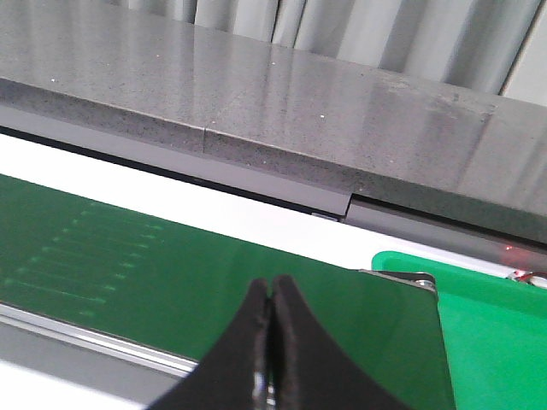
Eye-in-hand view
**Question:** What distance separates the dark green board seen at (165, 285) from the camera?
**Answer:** The dark green board seen at (165, 285) sits about 36.3 cm away.

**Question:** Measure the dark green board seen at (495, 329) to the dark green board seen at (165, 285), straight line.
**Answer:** It's about 37.1 cm.

